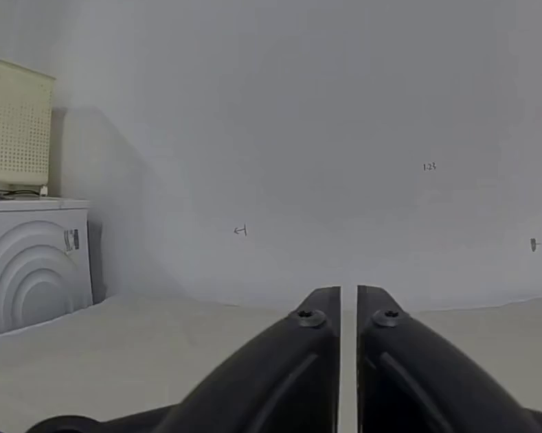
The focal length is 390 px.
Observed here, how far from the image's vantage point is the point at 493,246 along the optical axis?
1.12 m

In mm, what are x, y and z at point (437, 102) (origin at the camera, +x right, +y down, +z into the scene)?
(538, -358, 1145)

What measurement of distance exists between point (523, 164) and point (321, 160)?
671 millimetres

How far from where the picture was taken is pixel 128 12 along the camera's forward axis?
1.50 metres

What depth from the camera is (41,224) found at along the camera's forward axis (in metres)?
1.21

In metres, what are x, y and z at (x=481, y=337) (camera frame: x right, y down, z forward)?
(0.492, 0.325, 0.852)

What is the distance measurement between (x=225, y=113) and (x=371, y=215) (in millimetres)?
625

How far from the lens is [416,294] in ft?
3.97

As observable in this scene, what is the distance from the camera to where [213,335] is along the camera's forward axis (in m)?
1.02

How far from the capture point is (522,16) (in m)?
1.02

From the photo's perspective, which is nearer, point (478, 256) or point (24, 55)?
point (478, 256)

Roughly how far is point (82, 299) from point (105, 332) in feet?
1.58

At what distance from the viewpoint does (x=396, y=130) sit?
119.4cm

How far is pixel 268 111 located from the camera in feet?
4.35

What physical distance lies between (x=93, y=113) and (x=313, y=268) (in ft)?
3.67

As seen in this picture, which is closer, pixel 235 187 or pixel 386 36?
pixel 386 36

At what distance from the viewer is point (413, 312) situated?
121.3cm

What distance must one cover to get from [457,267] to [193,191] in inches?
37.33

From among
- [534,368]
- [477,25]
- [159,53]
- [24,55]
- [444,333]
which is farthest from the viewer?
[24,55]

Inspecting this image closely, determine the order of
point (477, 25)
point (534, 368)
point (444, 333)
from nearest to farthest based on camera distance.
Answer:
point (534, 368), point (444, 333), point (477, 25)

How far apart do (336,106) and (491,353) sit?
89.0 centimetres

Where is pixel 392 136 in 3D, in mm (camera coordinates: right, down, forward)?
(391, -253, 1200)

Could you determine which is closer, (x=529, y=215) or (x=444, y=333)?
(x=444, y=333)
